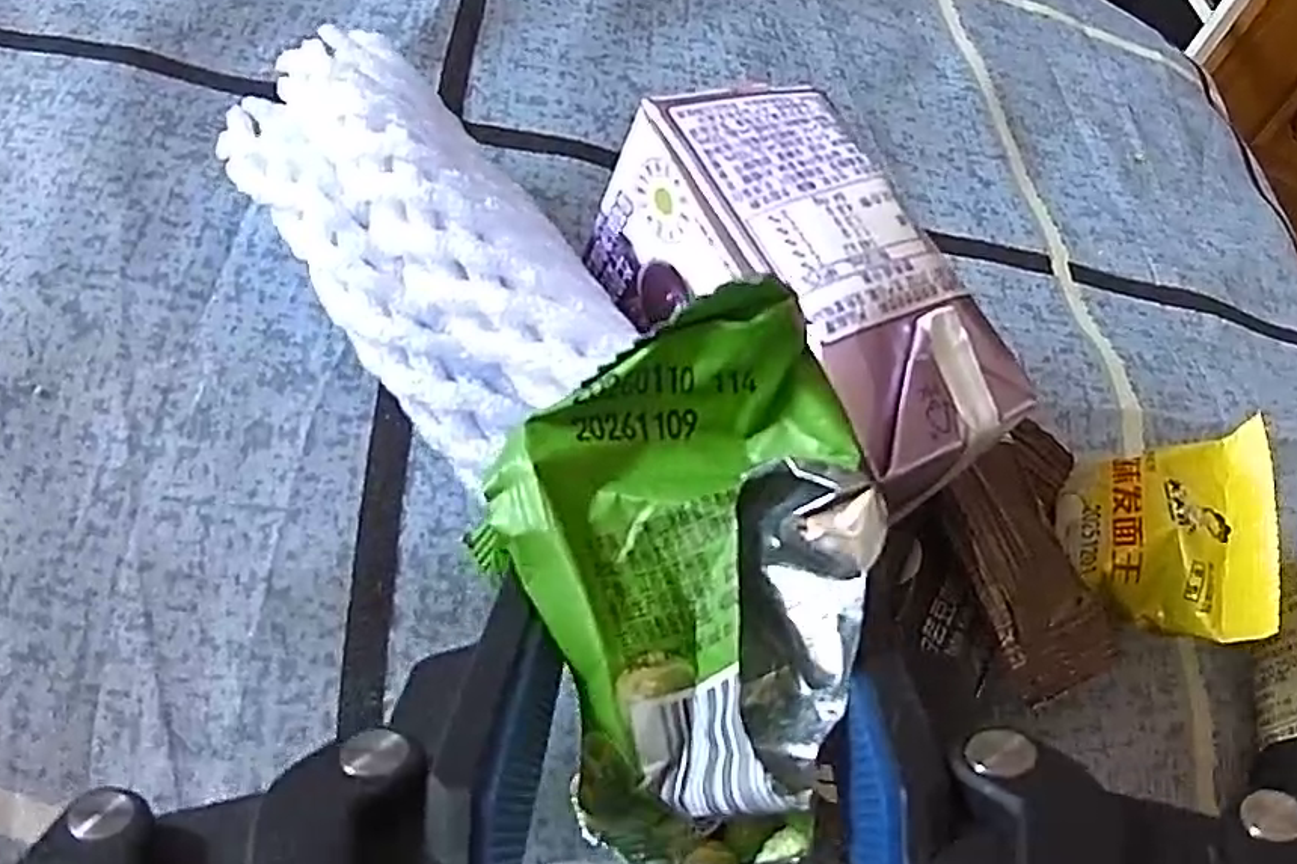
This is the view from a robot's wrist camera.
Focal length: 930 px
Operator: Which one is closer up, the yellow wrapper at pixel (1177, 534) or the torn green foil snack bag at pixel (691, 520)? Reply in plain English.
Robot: In this photo, of the yellow wrapper at pixel (1177, 534) and the torn green foil snack bag at pixel (691, 520), the one closer to the camera is the torn green foil snack bag.
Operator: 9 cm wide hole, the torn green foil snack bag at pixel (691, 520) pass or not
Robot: Yes
